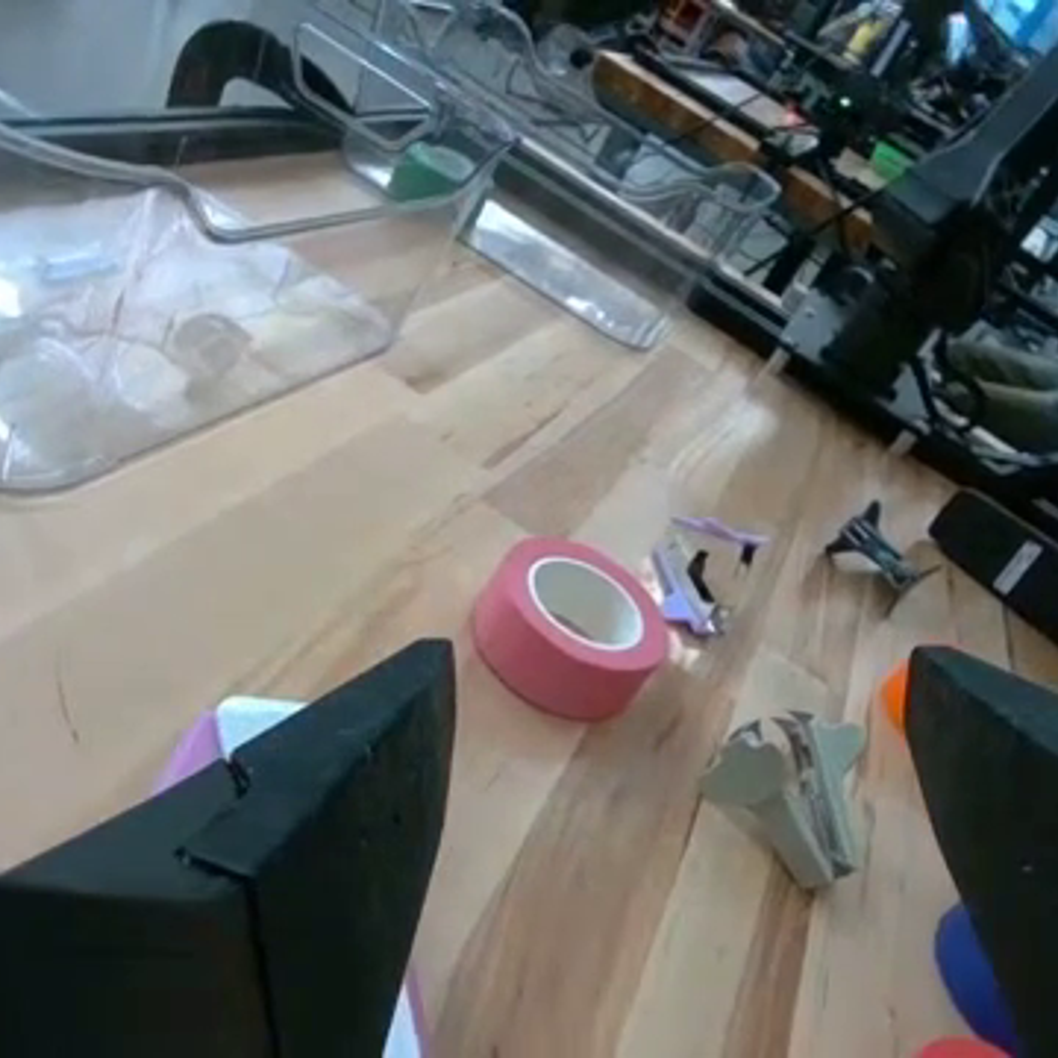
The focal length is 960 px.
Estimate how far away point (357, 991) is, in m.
0.076
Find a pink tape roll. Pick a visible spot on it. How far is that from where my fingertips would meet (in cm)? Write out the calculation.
Where the fingertips would meet: pixel (688, 705), depth ≈ 11.0 cm
Pink tape roll: pixel (571, 627), depth ≈ 32.3 cm
Forward = object depth - fingertip depth = 32.3 - 11.0 = 21.3 cm
Right of the fingertips ≈ -2.0 cm
Down from the fingertips ≈ 1.1 cm
Straight-line distance = √(forward² + right² + down²) = √(21.3² + (-2.0)² + 1.1²) = 21.4 cm
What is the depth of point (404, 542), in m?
0.341
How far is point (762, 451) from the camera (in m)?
0.566
